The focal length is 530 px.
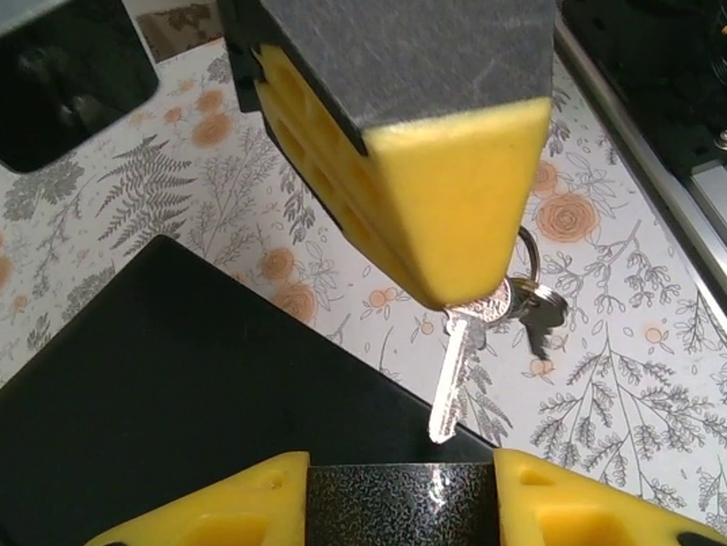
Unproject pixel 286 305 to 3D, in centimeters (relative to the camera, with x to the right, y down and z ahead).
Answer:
(-5.5, 2.4, 38.5)

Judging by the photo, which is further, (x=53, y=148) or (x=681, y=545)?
(x=53, y=148)

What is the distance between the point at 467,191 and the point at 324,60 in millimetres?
33

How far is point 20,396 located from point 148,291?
3.8cm

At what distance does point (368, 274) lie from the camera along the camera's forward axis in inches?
14.82

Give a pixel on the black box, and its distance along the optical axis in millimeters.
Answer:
[156, 394], 128 millimeters

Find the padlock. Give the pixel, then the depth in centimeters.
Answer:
[402,541], 7.9 centimeters

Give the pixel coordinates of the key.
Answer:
(452, 374)

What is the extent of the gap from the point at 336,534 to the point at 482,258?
0.06 metres

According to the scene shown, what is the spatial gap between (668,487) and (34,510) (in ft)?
0.91

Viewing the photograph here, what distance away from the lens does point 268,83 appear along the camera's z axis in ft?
0.37

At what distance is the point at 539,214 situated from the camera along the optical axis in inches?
14.13

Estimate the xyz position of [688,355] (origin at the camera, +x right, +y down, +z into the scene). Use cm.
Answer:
(18.5, 4.7, 28.8)

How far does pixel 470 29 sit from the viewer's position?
0.301ft

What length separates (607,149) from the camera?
0.37 m

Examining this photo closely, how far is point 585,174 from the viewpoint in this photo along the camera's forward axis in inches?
14.31

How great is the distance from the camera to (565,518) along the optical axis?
0.222 feet

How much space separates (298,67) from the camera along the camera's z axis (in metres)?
0.09

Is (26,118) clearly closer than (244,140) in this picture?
Yes

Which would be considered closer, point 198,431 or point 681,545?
point 681,545
